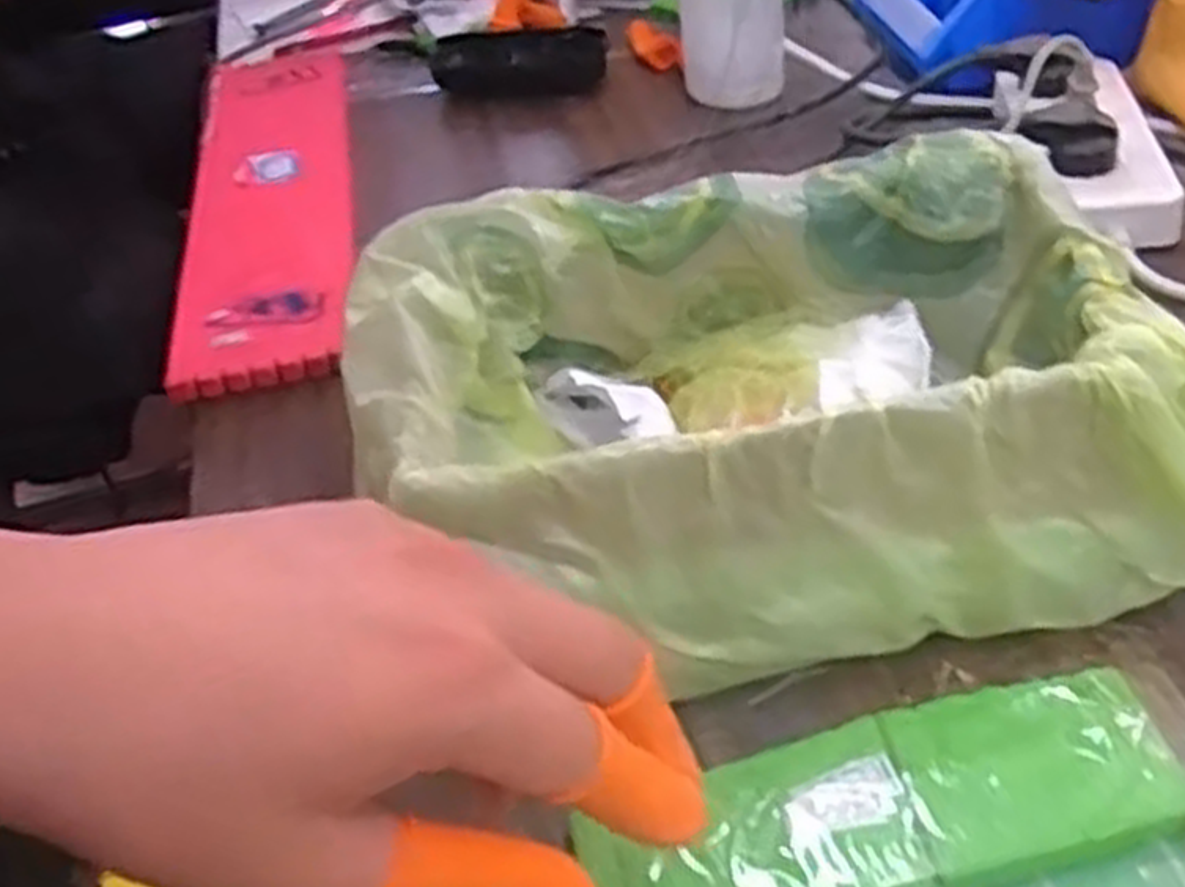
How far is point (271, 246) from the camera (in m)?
0.675
